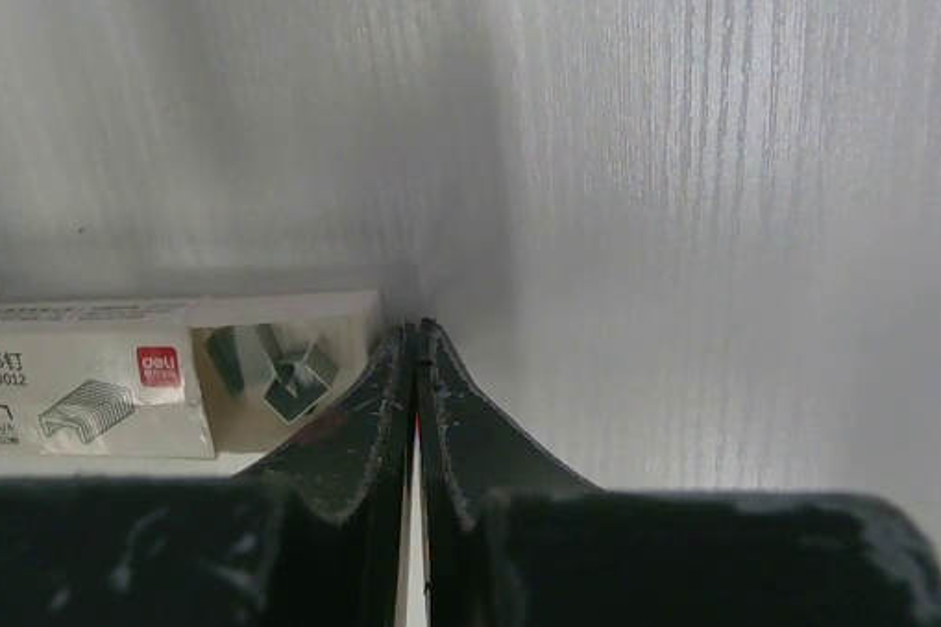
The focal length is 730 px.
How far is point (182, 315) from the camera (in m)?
0.14
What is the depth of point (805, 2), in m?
0.12
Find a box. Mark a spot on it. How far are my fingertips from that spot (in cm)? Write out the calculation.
Where the fingertips would meet: at (418, 339), depth ~ 14.9 cm
Box: at (126, 378), depth ~ 14.2 cm
Ahead = object depth - fingertip depth = 14.2 - 14.9 = -0.7 cm
Right of the fingertips ~ -5.7 cm
Down from the fingertips ~ 0.7 cm
Distance = sqrt(ahead**2 + right**2 + down**2) = sqrt((-0.7)**2 + (-5.7)**2 + 0.7**2) = 5.8 cm
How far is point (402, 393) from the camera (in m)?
0.11
